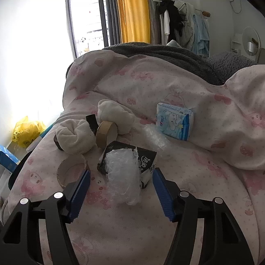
**Question:** Judging by depth only, is the point at (x=205, y=121) nearer to the viewer than the point at (x=78, y=144)?
A) No
B) Yes
**Answer:** A) No

**Question:** What's the depth of the point at (x=95, y=238) in this frame?
A) 9.4 centimeters
B) 5.4 centimeters
**Answer:** A) 9.4 centimeters

**Question:** in the picture how much farther away the point at (x=45, y=136) is than the point at (x=178, y=191)
A) 16.5 centimeters
B) 10.5 centimeters
C) 25.9 centimeters
**Answer:** A) 16.5 centimeters

**Question:** Check whether the point at (x=80, y=187) lies at a greater depth than the point at (x=47, y=135).
A) Yes
B) No
**Answer:** B) No

